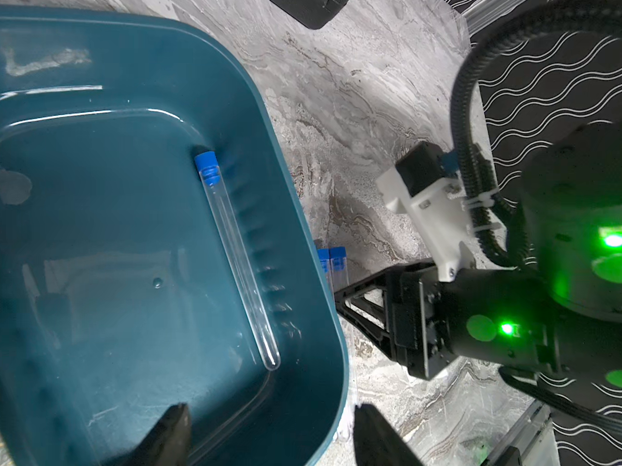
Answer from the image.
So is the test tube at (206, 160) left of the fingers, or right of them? left
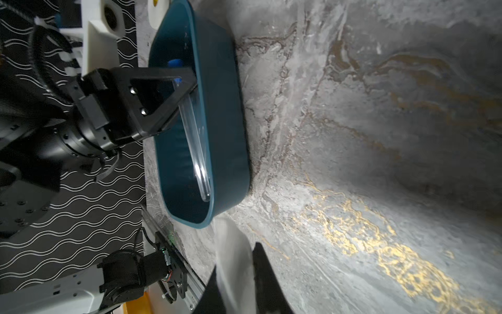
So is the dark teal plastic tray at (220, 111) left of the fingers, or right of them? left
